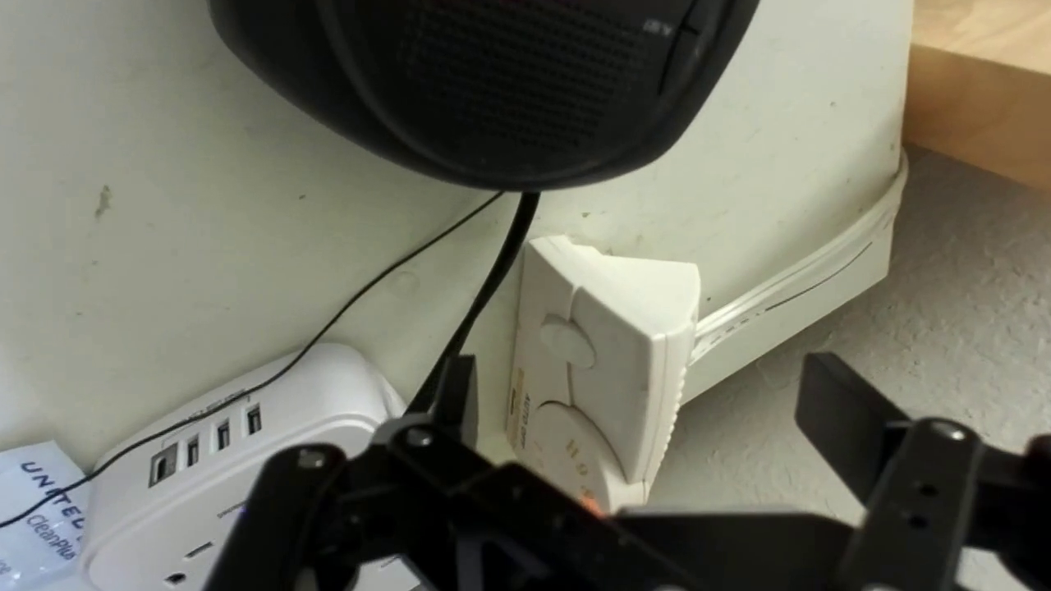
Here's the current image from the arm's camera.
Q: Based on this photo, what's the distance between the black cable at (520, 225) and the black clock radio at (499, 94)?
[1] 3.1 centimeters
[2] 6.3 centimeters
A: 2
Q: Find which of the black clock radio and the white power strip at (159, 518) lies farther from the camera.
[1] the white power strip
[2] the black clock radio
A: 1
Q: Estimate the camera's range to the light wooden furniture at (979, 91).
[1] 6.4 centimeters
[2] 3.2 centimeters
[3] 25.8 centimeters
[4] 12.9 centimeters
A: 3
